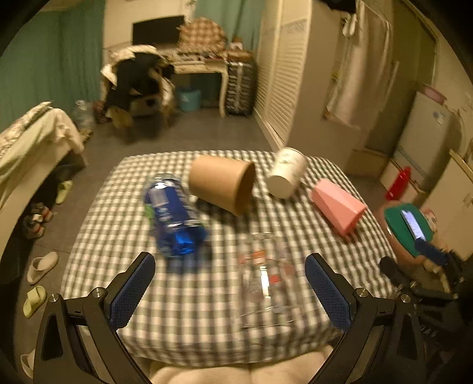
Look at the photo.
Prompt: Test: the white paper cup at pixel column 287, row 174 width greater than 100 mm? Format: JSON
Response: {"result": false}

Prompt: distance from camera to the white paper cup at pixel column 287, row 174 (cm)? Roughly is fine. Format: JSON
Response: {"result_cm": 29}

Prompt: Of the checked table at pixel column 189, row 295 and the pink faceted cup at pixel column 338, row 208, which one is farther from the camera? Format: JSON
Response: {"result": "pink faceted cup"}

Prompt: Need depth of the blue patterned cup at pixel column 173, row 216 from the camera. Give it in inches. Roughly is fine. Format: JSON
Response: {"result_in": 8}

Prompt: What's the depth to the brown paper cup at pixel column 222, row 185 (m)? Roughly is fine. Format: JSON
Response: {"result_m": 0.24}

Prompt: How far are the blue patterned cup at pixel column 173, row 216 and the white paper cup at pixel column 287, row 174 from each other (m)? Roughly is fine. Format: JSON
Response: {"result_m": 0.19}

